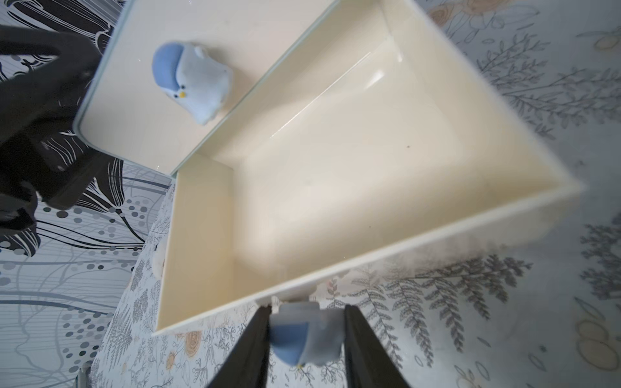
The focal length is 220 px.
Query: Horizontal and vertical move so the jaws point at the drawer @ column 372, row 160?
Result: The move is 3.7 centimetres to the right and 4.7 centimetres up.
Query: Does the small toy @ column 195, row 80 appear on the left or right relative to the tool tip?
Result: From what I can see, left.
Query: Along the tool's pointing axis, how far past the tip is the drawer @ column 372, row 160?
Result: Estimated 5.9 centimetres.
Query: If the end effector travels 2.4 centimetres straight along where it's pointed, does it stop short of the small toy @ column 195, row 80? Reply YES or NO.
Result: YES
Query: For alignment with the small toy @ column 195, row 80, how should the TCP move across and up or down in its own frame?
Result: Aligning the claw with the small toy @ column 195, row 80 in the gripper's frame takes 4.8 centimetres to the left and 8.7 centimetres up.
